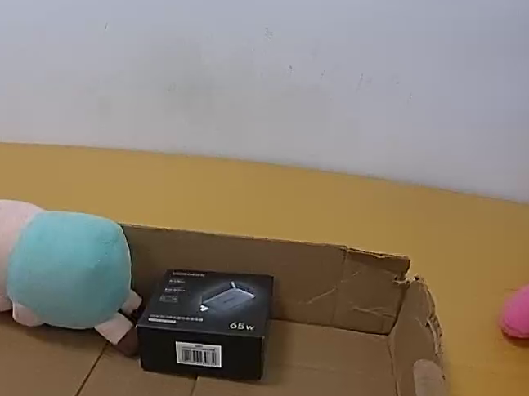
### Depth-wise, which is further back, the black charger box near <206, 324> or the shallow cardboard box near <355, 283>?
shallow cardboard box

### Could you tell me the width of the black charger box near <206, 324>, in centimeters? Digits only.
10.0

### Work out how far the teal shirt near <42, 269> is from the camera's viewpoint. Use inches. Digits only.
15.2

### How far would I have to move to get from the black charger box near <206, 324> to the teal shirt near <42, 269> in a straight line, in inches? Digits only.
5.4

